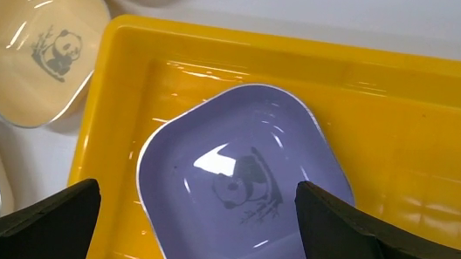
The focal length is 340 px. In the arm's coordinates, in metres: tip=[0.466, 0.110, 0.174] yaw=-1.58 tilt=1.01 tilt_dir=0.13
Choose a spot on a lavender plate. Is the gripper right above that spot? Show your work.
Lavender plate: pixel (222, 168)
Going straight down, the gripper lands at: (240, 188)
Gap right in the picture ≈ -0.015 m
Gap up in the picture ≈ 0.016 m
Picture right, in the arm's axes = (cos(yaw), sin(yaw)) = (cos(-1.58), sin(-1.58)) = (-0.009, -1.000)
Picture up, in the arm's axes = (-sin(yaw), cos(yaw)) = (1.000, -0.009)
Move = gap right * picture right + gap up * picture up = -0.015 * (-0.009, -1.000) + 0.016 * (1.000, -0.009) = (0.016, 0.015) m
New position = tip + move = (0.466, 0.110) + (0.016, 0.015) = (0.482, 0.125) m
Distance to move = sqrt(0.016^2 + 0.015^2) = 0.022 m
Lined up (within 0.02 m)? 0.022 >= 0.02, so no
